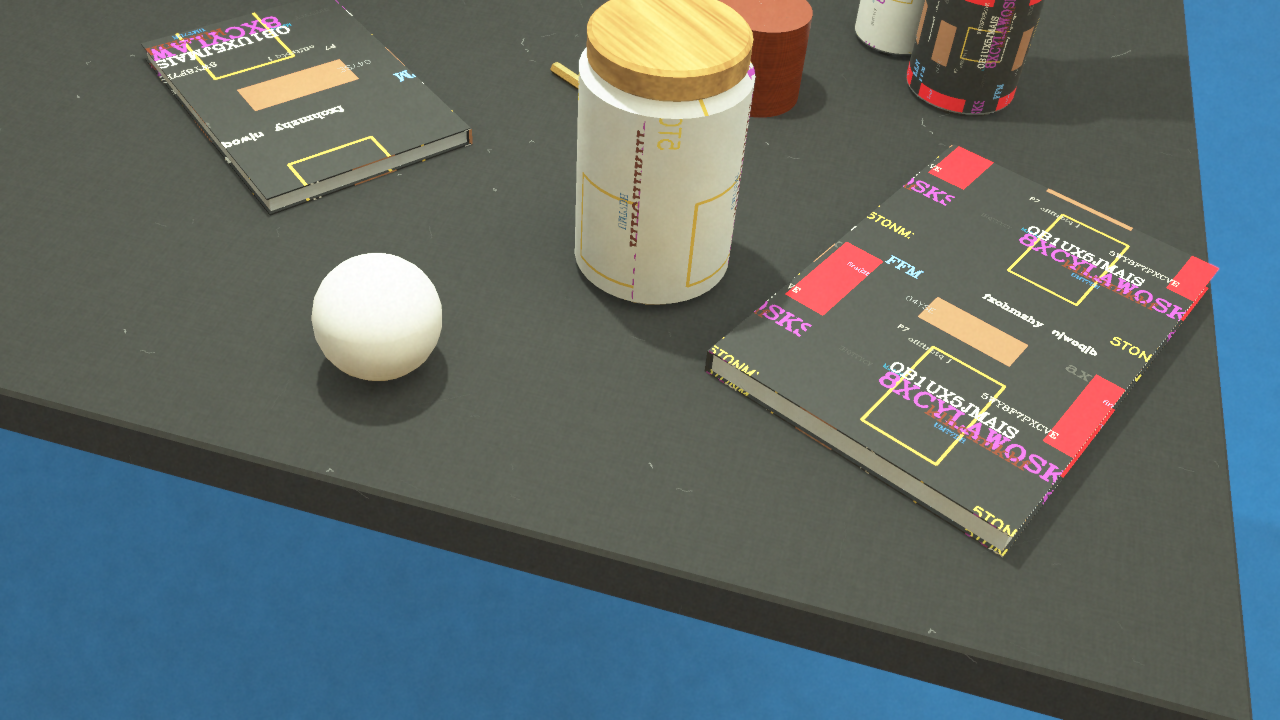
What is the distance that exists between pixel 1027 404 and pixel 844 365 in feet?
0.269

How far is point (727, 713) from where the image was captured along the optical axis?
1393 mm

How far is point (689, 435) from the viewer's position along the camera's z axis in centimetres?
52.0

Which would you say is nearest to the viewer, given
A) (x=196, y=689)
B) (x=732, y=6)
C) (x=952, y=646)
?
(x=952, y=646)

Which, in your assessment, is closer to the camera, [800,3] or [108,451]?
[108,451]

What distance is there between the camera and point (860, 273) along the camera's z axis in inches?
22.90

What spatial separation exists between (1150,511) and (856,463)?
0.413 ft

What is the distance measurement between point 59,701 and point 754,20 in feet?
3.813

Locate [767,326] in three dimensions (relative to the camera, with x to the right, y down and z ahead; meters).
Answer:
(0.060, -0.016, 0.551)

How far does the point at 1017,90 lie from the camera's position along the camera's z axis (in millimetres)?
736

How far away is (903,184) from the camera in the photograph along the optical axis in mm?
660

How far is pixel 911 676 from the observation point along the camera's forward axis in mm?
472

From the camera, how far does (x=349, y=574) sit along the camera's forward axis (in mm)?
1498

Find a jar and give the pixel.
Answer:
(660,146)

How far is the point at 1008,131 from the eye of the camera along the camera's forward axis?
2.308 feet

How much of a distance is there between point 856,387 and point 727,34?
6.47 inches

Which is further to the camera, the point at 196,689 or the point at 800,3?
the point at 196,689

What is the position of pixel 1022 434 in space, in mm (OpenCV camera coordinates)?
(166, 32, 512)
